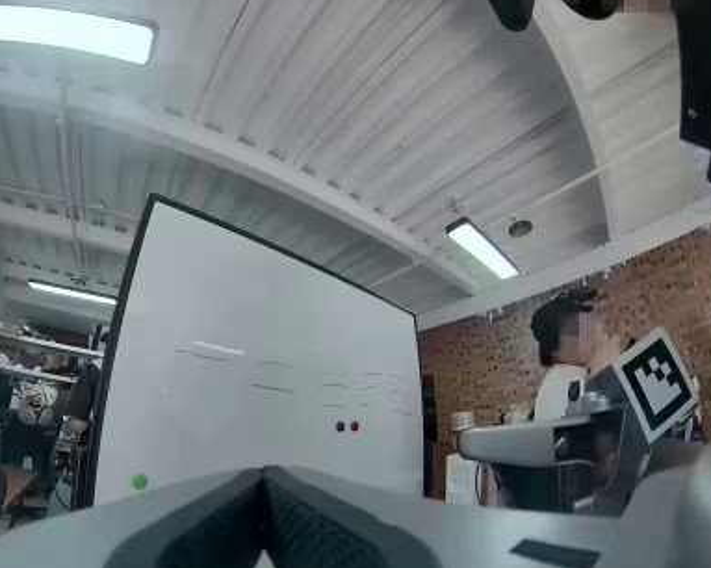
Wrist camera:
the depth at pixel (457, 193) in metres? approx. 2.67 m
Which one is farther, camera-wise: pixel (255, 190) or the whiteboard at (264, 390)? pixel (255, 190)
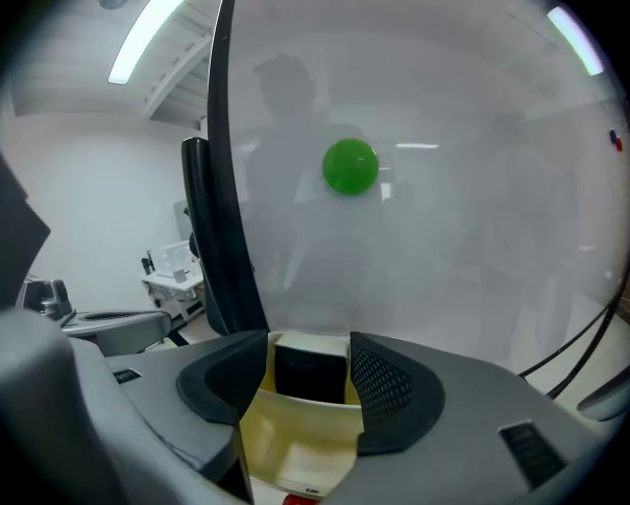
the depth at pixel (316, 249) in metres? approx. 0.10 m
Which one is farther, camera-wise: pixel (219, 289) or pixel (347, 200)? pixel (219, 289)
